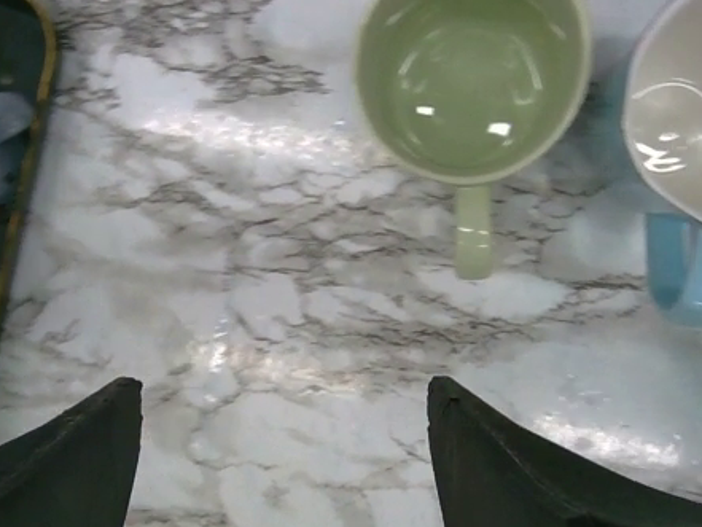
closer to camera (the spot at pixel column 691, row 263 vs the spot at pixel column 476, row 86): the spot at pixel column 691, row 263
depth of the spot at pixel column 66, row 483: 10 cm
viewer distance to the spot at pixel column 357, row 381: 35 cm
the spot at pixel column 263, row 91 distance to camera: 34 cm
range to the spot at pixel column 554, row 319: 33 cm
